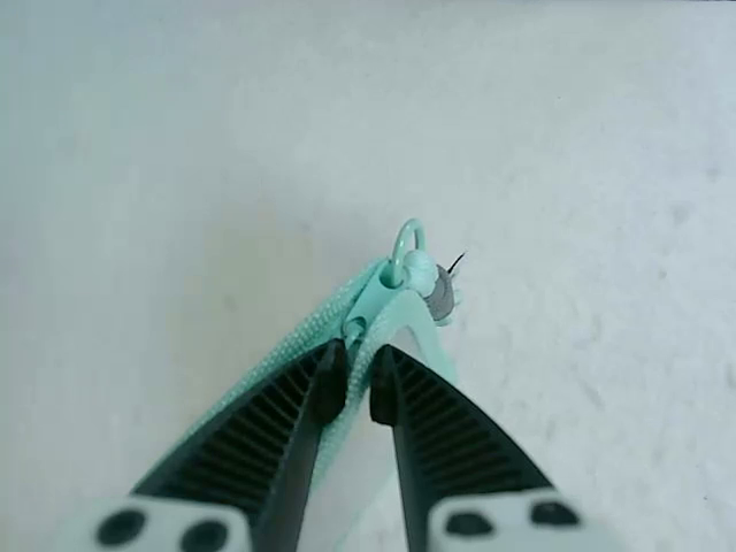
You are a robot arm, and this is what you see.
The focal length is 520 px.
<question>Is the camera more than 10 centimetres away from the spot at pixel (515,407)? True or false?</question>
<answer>true</answer>
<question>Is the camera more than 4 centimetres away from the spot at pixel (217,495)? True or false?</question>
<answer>true</answer>
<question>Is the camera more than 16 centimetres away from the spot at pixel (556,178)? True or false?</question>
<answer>true</answer>
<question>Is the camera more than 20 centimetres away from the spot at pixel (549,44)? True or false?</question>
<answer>true</answer>
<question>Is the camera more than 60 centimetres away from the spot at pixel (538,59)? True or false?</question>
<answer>false</answer>
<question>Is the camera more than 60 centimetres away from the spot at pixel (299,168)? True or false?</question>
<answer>false</answer>
